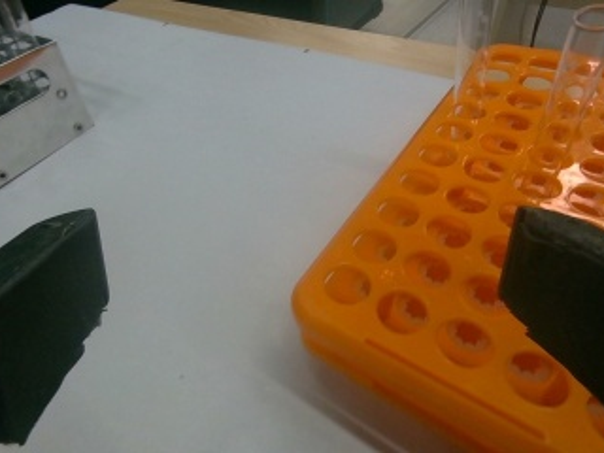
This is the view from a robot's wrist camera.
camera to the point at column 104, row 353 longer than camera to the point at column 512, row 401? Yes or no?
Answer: yes
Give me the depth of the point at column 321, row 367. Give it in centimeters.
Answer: That's 18.9 cm.
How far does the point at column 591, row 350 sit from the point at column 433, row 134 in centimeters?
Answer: Around 16.8 cm, point to point.
